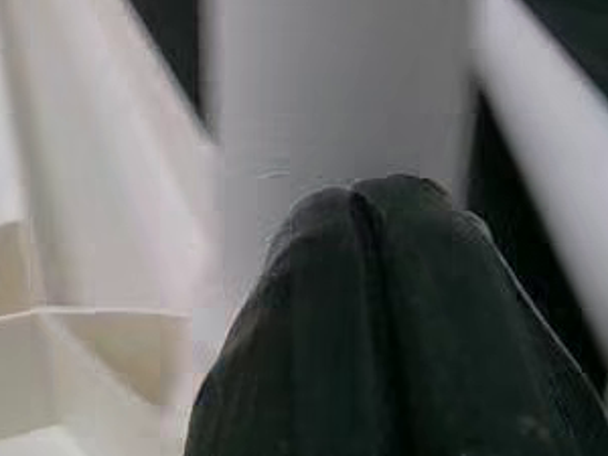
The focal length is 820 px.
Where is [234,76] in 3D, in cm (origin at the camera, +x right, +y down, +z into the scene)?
(-0.9, -2.0, 10.3)

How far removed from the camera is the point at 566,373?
0.067 meters

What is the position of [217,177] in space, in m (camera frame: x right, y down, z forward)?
(-0.012, -0.007, 0.111)

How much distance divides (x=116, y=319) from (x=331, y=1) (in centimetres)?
8.0

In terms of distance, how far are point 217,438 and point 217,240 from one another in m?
0.053

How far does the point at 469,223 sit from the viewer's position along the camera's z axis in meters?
0.078

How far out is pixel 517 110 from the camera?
9.77 inches

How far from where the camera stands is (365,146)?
0.336ft

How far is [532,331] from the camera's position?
0.066 m

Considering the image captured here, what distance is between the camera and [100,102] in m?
0.272

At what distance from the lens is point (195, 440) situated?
6.9cm

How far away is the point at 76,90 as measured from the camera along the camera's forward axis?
27.9 cm

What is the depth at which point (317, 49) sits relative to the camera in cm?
9.7

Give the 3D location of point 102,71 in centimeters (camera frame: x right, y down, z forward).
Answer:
(-7.3, -5.7, 29.0)

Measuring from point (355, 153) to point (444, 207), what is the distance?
24 mm
